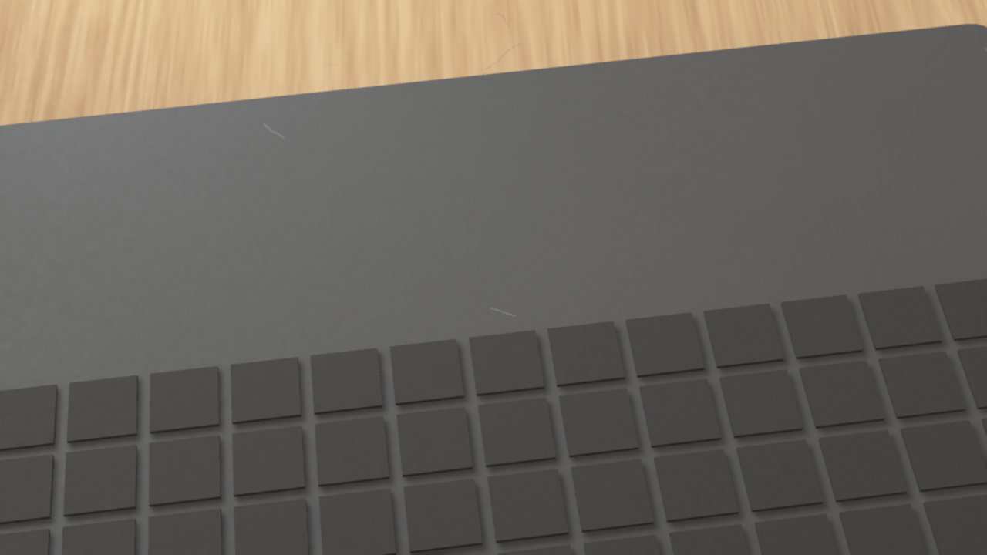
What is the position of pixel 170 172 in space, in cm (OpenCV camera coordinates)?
(-8.4, -2.7, 40.9)

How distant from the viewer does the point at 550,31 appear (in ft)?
1.483

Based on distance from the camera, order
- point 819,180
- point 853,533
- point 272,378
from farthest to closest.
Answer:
point 819,180
point 272,378
point 853,533

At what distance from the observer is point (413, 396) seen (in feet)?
1.200

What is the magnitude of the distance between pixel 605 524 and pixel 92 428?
0.395 ft

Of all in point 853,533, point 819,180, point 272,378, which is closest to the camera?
point 853,533

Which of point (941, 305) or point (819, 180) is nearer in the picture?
point (941, 305)

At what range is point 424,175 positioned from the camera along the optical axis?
406 millimetres

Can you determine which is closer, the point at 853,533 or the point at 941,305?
the point at 853,533

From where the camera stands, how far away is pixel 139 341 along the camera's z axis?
378 millimetres

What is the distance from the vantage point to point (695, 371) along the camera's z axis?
0.369 m

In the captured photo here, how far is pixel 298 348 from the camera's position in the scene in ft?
1.233

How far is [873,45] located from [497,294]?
0.131 m

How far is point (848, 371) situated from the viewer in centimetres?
36.7

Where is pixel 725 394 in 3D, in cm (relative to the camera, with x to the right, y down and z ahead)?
(5.4, 2.7, 36.4)

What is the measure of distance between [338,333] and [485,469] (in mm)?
52

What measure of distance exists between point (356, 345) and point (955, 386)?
0.462 feet

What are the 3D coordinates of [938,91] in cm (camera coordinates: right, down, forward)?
(11.9, -5.0, 41.9)

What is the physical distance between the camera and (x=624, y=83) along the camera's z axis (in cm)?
42.3

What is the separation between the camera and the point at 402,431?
1.182 ft

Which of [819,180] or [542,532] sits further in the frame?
[819,180]

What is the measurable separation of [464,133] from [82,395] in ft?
0.392
